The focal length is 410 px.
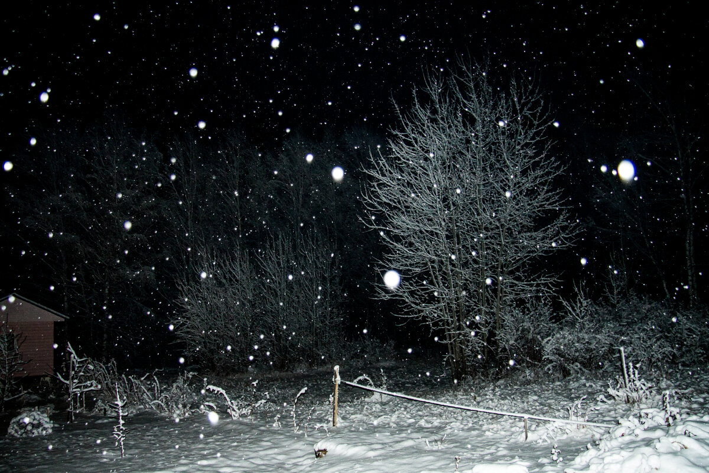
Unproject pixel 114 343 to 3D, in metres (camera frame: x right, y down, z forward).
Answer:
(-13.57, 6.02, 23.34)

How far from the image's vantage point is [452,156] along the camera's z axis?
40.8 ft

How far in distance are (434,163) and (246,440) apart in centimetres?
810

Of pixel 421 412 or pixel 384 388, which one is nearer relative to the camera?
pixel 421 412

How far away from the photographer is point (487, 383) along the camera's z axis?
10.7 meters

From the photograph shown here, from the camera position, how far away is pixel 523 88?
11.6 meters

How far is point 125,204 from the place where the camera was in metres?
24.7

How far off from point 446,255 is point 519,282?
2118mm

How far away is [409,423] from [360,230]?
19.7 meters

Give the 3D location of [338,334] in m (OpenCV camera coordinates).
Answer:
(-0.86, 5.19, 21.95)

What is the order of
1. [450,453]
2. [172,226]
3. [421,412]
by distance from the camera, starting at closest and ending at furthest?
[450,453], [421,412], [172,226]

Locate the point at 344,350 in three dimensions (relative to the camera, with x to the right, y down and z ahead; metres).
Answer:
(-0.51, 5.97, 21.56)

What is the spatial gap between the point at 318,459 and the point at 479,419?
3.06 metres

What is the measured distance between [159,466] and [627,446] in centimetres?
604

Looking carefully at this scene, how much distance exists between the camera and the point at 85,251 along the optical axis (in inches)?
904

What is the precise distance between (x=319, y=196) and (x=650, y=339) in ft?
69.9

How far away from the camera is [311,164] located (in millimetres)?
28969

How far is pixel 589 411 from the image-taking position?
599 centimetres

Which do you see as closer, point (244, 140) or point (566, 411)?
point (566, 411)

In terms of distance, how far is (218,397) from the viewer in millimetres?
13547

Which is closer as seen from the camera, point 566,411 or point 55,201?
point 566,411

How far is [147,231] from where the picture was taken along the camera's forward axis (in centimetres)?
2547

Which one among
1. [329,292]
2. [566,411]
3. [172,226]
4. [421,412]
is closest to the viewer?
[566,411]
